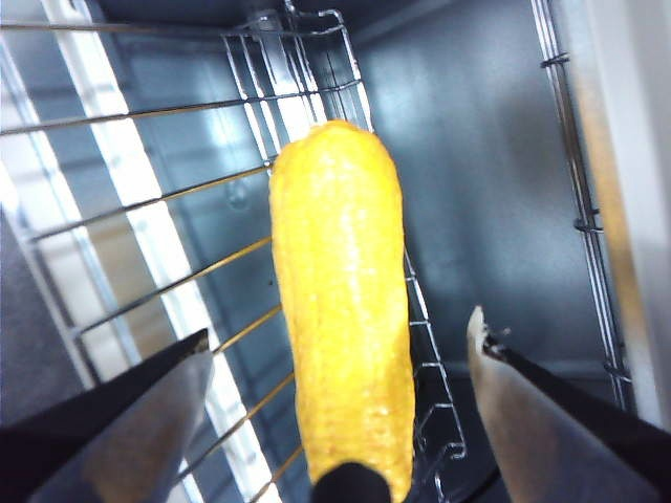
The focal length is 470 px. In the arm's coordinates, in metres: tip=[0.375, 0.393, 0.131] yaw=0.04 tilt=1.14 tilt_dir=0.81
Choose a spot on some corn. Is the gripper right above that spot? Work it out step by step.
Corn: at (337, 212)
Spot straight below the gripper: (115, 357)
Gap right in the image ≈ -0.002 m
Gap up in the image ≈ 0.039 m
Image right, in the arm's axes = (cos(yaw), sin(yaw)) = (cos(0.04), sin(0.04)) = (0.999, 0.040)
Image up, in the arm's axes = (-sin(yaw), cos(yaw)) = (-0.040, 0.999)
Move = gap right * image right + gap up * image up = -0.002 * (0.999, 0.040) + 0.039 * (-0.040, 0.999) = (-0.004, 0.039) m
New position = tip + move = (0.375, 0.393) + (-0.004, 0.039) = (0.371, 0.432) m
Length of the move = sqrt((-0.004)^2 + 0.039^2) = 0.039 m
Lined up (within 0.02 m)? 0.039 >= 0.02, so no
